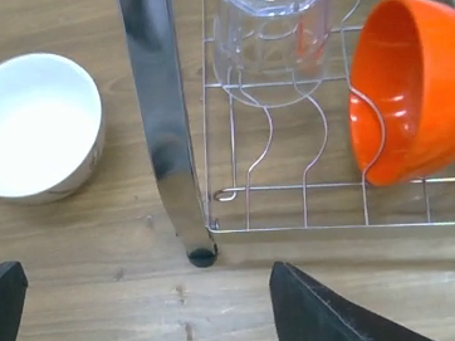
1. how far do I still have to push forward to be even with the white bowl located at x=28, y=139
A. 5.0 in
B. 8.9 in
B. 8.9 in
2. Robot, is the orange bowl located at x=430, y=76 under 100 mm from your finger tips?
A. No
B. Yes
A. No
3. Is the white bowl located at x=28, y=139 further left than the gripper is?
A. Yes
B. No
A. Yes
